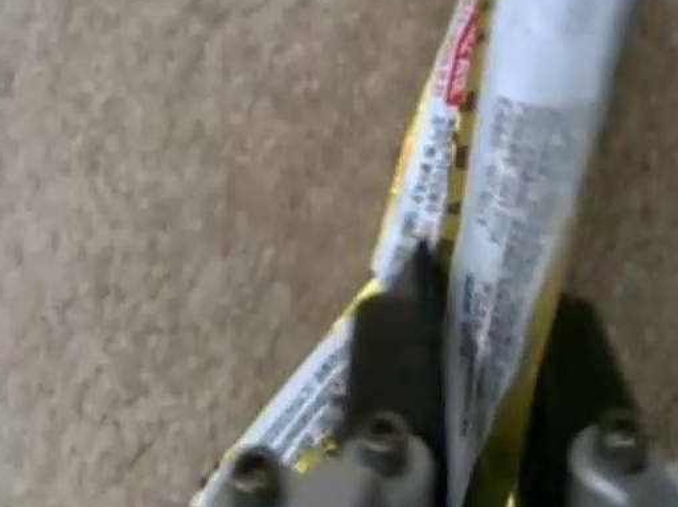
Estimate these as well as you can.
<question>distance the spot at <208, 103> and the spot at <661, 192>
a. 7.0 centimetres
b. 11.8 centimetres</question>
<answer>b. 11.8 centimetres</answer>
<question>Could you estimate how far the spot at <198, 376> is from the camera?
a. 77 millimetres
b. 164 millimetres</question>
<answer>b. 164 millimetres</answer>
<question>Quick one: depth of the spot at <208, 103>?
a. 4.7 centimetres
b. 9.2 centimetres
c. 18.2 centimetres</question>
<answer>c. 18.2 centimetres</answer>
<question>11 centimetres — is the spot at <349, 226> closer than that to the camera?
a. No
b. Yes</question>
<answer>a. No</answer>
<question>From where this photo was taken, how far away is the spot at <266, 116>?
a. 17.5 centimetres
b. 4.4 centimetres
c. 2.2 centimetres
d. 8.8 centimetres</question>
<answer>a. 17.5 centimetres</answer>
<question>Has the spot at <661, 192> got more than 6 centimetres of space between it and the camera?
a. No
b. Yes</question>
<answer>b. Yes</answer>
